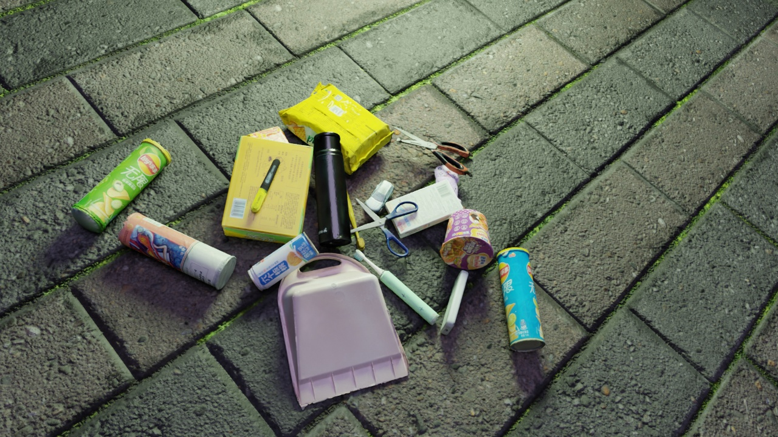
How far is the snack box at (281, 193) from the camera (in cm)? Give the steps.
Opposite edges: (276, 141), (259, 240)
Actual span parallel to the image plane ≈ 21.1 cm
Span in pixels = sqrt((276 - 259)^2 + (240 - 141)^2) = 100 px
Focal length ≈ 560 px
Depth = focal length * actual span / span in pixels = 560 * 21.1 / 100 = 118.2 cm
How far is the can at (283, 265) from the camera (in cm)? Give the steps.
Opposite edges: (253, 282), (312, 242)
Actual span parallel to the image plane ≈ 14.1 cm
Span in pixels = sqrt((312 - 253)^2 + (282 - 242)^2) = 71 px
Depth = focal length * actual span / span in pixels = 560 * 14.1 / 71 = 111.2 cm
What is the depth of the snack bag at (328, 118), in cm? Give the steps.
Opposite edges: (278, 112), (391, 134)
Actual span parallel to the image plane ≈ 27.2 cm
Span in pixels = sqrt((391 - 278)^2 + (134 - 112)^2) = 115 px
Depth = focal length * actual span / span in pixels = 560 * 27.2 / 115 = 132.5 cm
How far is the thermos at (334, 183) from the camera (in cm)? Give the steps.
Opposite edges: (327, 132), (335, 247)
Actual span parallel to the image plane ≈ 24.9 cm
Span in pixels = sqrt((335 - 327)^2 + (247 - 132)^2) = 115 px
Depth = focal length * actual span / span in pixels = 560 * 24.9 / 115 = 121.3 cm
